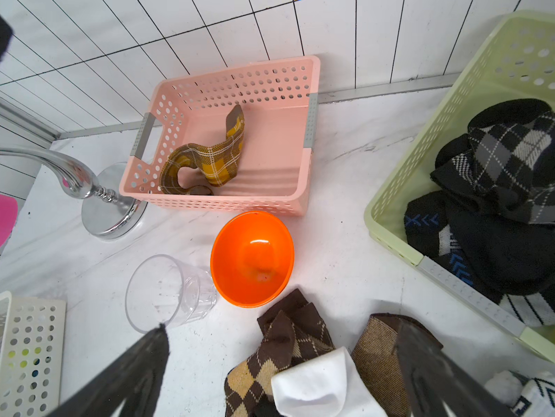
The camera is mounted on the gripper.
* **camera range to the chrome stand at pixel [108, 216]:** 44.3 centimetres
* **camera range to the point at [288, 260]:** 28.6 centimetres
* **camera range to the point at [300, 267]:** 32.4 centimetres
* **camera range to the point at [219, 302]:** 34.3 centimetres
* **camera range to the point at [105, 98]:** 51.5 centimetres
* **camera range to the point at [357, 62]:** 36.7 centimetres
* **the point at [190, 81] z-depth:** 40.9 centimetres
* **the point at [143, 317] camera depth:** 28.9 centimetres
